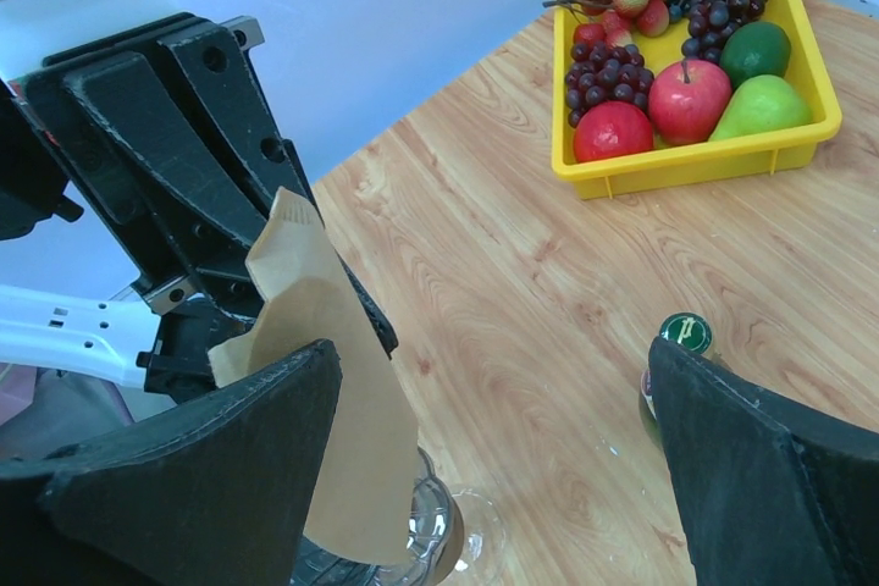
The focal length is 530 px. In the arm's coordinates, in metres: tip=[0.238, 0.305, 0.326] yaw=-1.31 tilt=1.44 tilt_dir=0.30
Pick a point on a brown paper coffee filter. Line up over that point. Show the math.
Brown paper coffee filter: pixel (358, 515)
Where the gripper would land: (612, 517)
Offset right in the image ≈ -0.050 m
Offset up in the image ≈ -0.037 m
Image right, in the arm's axes = (cos(yaw), sin(yaw)) = (cos(-1.31), sin(-1.31)) = (0.258, -0.966)
Image up, in the arm's axes = (-sin(yaw), cos(yaw)) = (0.966, 0.258)
Move = offset right × image right + offset up × image up = -0.050 × (0.258, -0.966) + (-0.037) × (0.966, 0.258) = (-0.049, 0.039) m
New position = tip + move = (0.238, 0.305) + (-0.049, 0.039) = (0.189, 0.344) m
Length of the move = √((-0.049)² + 0.039²) = 0.063 m
Lined up already (within 0.02 m)? 0.063 ≥ 0.02, so no
